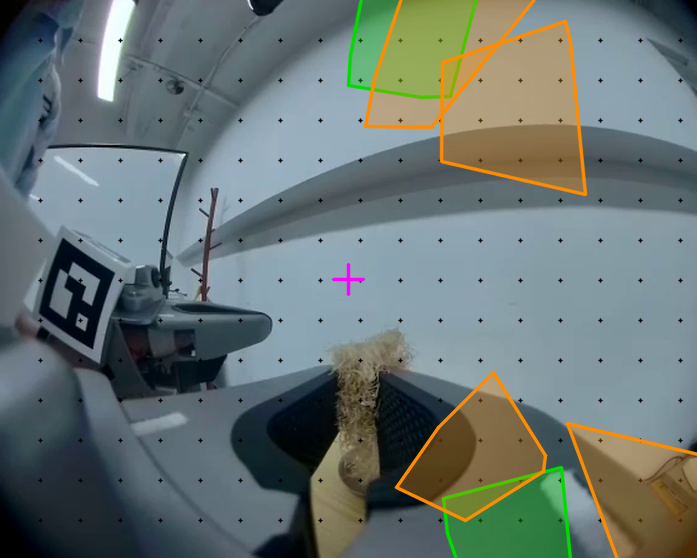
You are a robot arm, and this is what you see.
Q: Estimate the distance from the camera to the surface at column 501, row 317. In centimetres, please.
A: 38.4 cm, roughly.
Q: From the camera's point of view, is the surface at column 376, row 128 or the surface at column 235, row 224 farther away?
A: The surface at column 235, row 224, it's more distant.
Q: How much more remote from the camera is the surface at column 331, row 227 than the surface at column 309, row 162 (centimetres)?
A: The surface at column 331, row 227 is farther by 11.9 cm.
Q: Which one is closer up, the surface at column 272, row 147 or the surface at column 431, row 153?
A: It looks like the surface at column 431, row 153 is nearer.
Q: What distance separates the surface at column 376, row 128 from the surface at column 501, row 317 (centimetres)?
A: The distance is about 62.2 cm.
